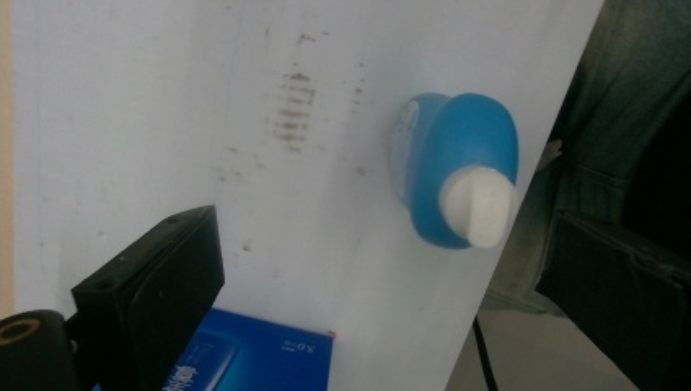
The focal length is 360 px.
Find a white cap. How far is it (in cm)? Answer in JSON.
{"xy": [478, 191], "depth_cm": 15.3}
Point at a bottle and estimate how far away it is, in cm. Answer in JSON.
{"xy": [453, 140], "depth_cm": 17.7}
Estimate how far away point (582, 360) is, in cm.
114.8
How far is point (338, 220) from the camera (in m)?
0.36
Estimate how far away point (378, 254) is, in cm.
36.8
